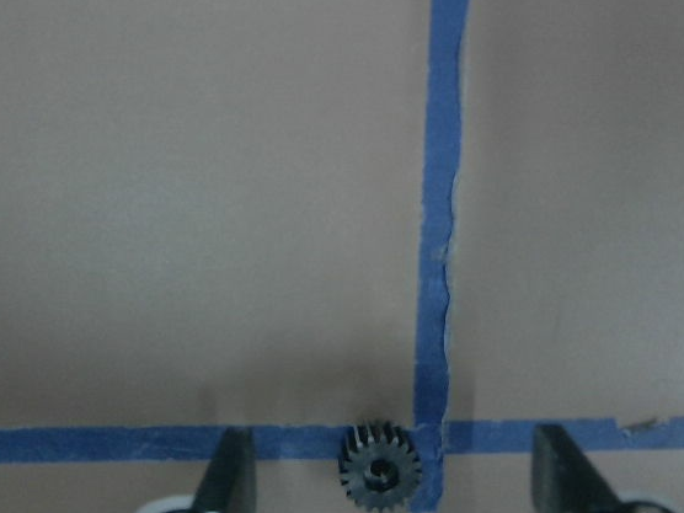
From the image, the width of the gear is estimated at 2.1 cm.
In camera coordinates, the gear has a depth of 15.4 cm.
